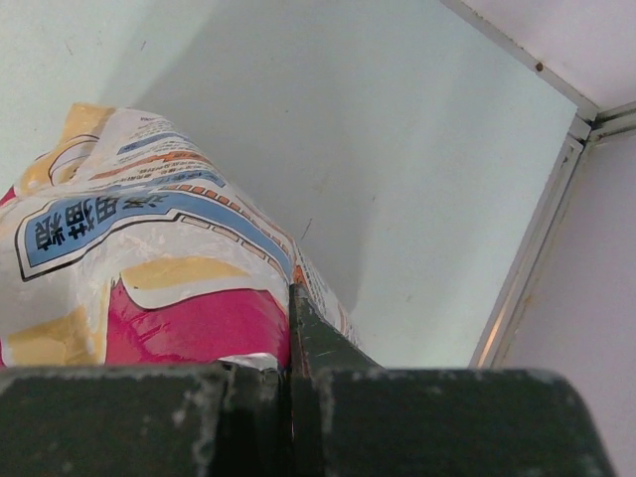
What's the camera-distance offset of the spot at (417, 235) beyond the pouch @ (142, 253)? No need to be exact.
The spot at (417, 235) is 0.38 m farther back.
camera to the spot at (553, 301) distance pls
No need to be exact.
That's 0.56 m.
What's the z-distance of the spot at (234, 287) from the camera? No need to be exact.
Looks like 0.10 m.
Say which is nearer to the lens: the spot at (27, 263) or the spot at (164, 114).
It looks like the spot at (27, 263) is nearer.
distance camera the spot at (147, 47)
No need to be exact.
The spot at (147, 47) sits about 0.40 m away.
What's the camera's distance to the spot at (561, 56)? No need to be exact.
I'd say 0.55 m.
